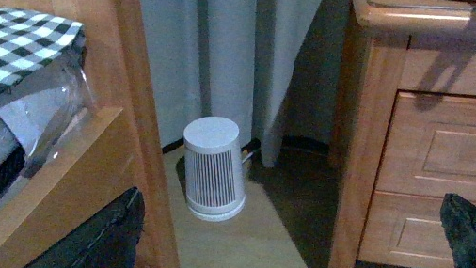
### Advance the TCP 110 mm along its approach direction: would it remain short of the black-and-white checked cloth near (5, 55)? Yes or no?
yes

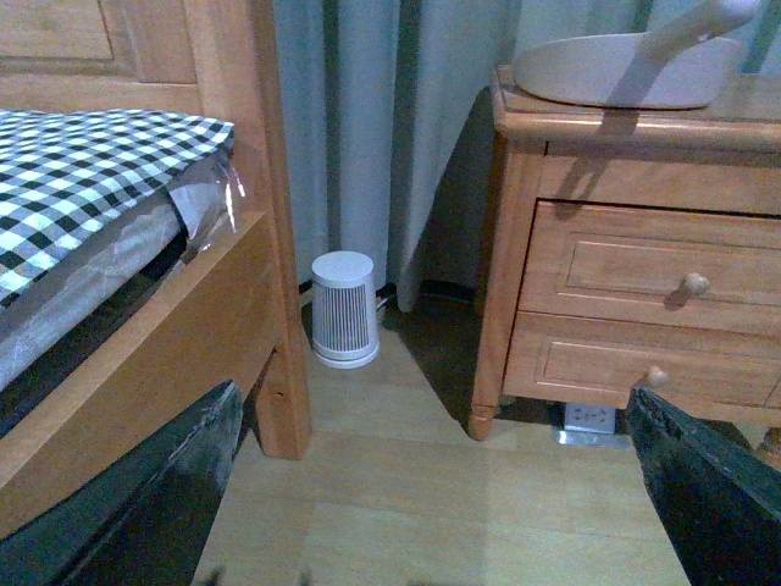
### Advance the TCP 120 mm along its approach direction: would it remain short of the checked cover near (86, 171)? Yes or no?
yes

